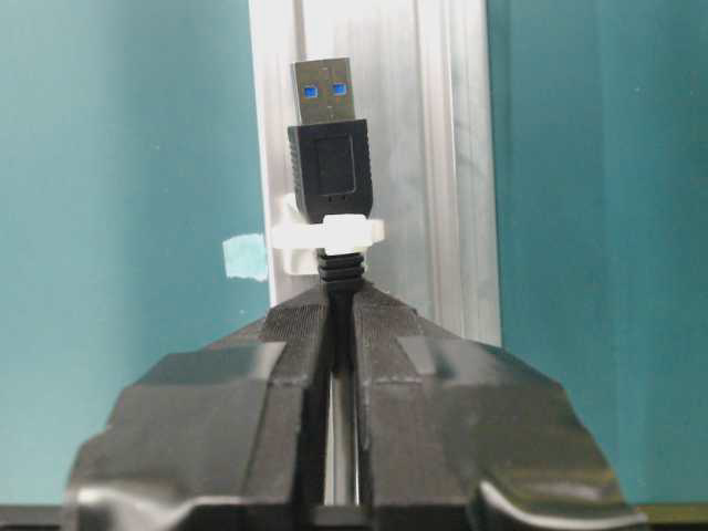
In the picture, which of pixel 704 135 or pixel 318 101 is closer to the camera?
pixel 318 101

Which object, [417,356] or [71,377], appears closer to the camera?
[417,356]

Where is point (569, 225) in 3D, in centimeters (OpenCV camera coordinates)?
(6.6, -1.5, 21.7)

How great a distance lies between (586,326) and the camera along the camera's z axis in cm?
22.0

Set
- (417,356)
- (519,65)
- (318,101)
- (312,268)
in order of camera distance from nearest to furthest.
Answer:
(417,356) < (318,101) < (312,268) < (519,65)

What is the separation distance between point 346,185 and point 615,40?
11.3cm

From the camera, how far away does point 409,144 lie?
19.4cm

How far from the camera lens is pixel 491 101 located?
211 mm

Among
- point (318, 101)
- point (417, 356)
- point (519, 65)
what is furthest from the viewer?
point (519, 65)

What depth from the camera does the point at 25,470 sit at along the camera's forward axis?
0.203 m

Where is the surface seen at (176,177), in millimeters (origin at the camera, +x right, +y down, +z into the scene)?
(-49, -28, 202)

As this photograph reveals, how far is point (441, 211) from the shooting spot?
195 millimetres

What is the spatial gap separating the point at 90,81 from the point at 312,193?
8.6 centimetres

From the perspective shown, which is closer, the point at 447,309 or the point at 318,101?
the point at 318,101

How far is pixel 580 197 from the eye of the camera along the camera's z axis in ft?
0.710

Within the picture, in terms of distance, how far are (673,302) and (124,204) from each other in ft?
0.548

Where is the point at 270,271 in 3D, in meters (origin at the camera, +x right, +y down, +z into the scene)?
(-0.022, -0.001, 0.202)

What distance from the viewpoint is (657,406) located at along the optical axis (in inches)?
8.85

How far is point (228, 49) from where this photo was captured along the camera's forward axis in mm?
201

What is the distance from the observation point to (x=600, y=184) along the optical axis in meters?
0.217

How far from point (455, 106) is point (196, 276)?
3.40 inches

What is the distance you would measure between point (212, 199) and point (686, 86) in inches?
5.76

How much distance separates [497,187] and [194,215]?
0.291 ft
